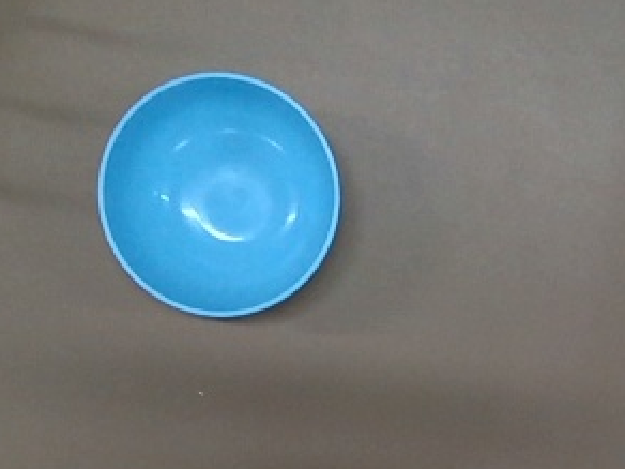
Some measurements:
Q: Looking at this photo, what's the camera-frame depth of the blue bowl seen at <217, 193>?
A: 50.9cm
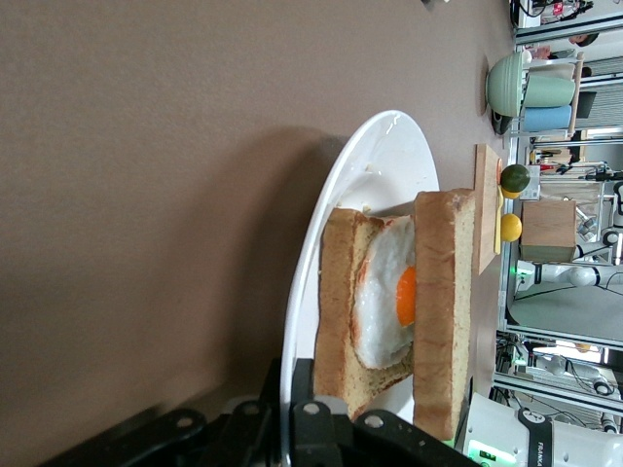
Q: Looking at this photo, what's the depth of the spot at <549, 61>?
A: 97.0cm
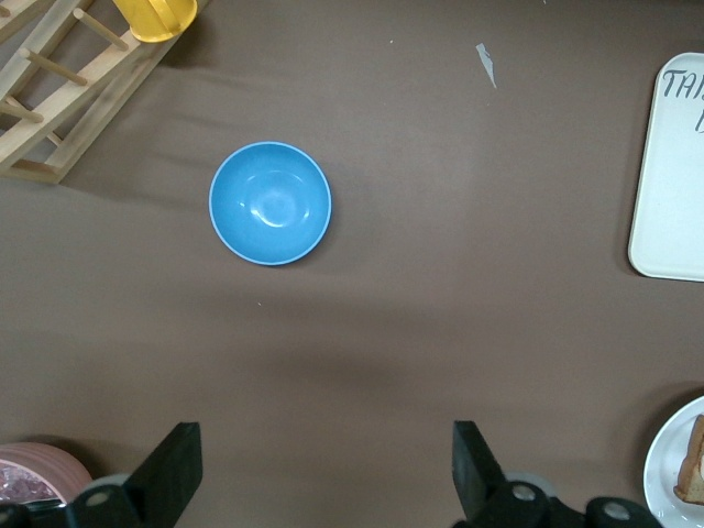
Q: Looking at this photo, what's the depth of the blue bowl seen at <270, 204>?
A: 50.3cm
